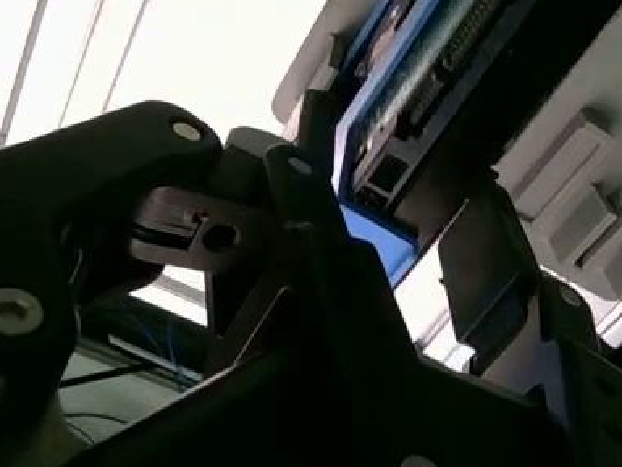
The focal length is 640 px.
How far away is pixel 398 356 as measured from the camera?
0.079 m

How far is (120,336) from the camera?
1.289 m

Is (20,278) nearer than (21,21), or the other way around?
(20,278)

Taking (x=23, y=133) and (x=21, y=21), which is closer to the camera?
(x=21, y=21)

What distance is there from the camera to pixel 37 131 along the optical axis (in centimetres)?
30.9

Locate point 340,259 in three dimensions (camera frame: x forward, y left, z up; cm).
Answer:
(9.1, -0.4, -0.4)

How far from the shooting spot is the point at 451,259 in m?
0.147

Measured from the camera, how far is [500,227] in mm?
131

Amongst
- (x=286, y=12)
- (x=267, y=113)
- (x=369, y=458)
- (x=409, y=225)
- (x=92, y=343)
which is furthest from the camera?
(x=92, y=343)

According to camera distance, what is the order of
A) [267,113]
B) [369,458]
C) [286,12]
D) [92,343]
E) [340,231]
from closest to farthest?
[369,458], [340,231], [286,12], [267,113], [92,343]

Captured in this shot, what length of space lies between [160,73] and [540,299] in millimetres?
221

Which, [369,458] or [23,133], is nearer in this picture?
[369,458]

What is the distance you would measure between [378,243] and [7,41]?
0.742 ft

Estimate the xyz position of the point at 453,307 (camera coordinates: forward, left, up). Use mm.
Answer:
(137, -31, -16)

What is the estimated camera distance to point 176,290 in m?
0.353

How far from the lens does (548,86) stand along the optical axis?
0.119 m

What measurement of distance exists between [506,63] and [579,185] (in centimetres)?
18.7

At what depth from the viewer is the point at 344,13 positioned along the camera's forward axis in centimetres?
25.8

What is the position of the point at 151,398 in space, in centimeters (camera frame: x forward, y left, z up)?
(138.0, 33.6, -34.7)

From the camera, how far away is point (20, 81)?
0.296 metres

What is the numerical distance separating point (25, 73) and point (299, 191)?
23.4 cm

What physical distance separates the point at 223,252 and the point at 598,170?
23.1cm

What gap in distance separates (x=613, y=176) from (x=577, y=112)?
3.9cm
